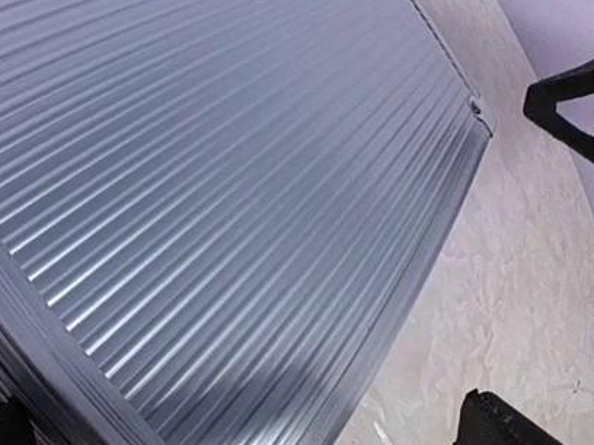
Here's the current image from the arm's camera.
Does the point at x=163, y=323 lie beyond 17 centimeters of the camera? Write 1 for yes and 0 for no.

0

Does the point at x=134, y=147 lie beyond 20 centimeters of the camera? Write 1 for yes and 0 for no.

0

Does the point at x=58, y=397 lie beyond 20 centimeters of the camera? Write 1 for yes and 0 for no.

0

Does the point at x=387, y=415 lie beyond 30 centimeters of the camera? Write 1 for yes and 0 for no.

0

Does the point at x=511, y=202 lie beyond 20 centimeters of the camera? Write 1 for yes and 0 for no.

1

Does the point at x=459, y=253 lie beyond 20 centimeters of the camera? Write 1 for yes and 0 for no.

1

